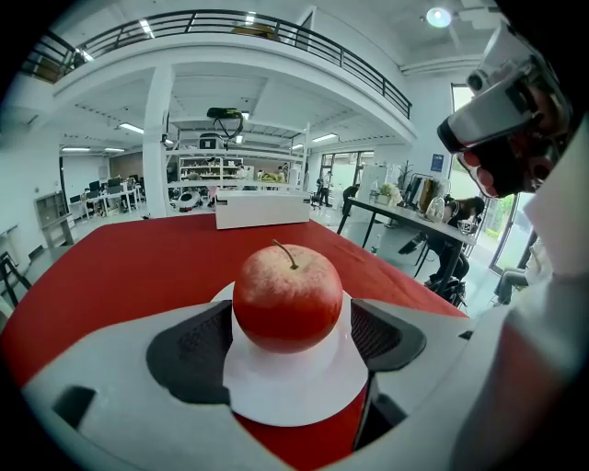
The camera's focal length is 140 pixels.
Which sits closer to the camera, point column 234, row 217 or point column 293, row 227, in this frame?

point column 234, row 217

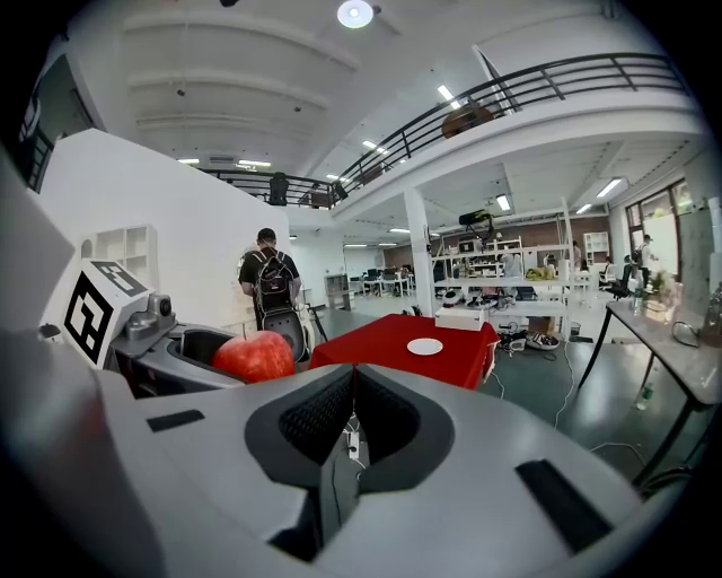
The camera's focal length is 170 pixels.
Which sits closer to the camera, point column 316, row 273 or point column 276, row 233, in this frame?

point column 276, row 233

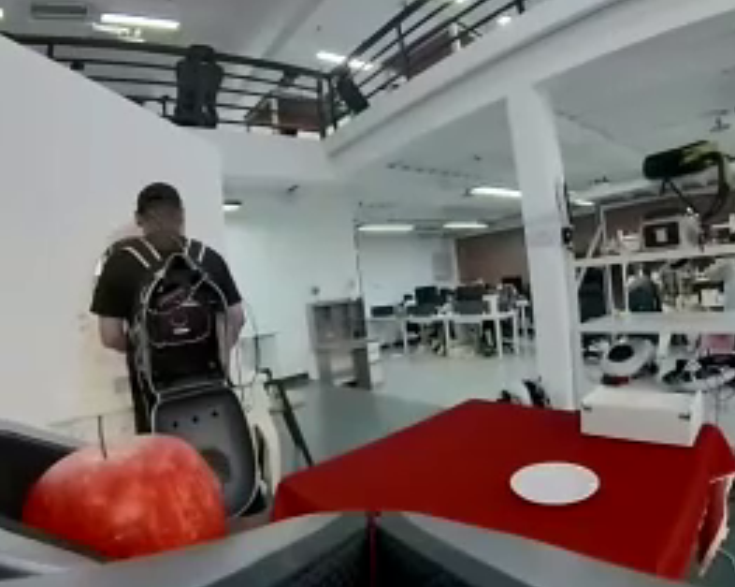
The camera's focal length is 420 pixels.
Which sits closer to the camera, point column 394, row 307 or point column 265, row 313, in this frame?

point column 265, row 313

